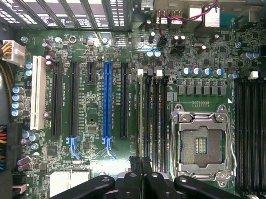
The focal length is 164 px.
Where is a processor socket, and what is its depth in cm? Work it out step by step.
Position in the image: (201, 143)
Edges: (170, 144), (232, 146)
Apparent size = sqrt((232 - 170)**2 + (146 - 144)**2) = 62 px
True size ~ 7.8 cm
Depth = focal length * true size / apparent size = 164 * 7.8 / 62 = 20.6 cm
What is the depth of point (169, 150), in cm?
20.0
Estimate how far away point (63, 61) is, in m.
0.203
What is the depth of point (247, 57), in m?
0.202
